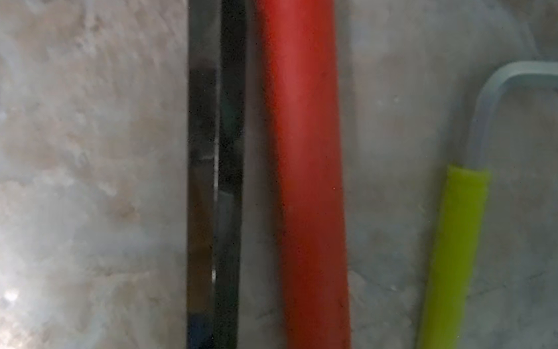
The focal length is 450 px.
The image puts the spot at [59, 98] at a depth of 0.076 m.
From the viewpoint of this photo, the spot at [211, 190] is 0.085 m away.
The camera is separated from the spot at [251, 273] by 0.099 m.
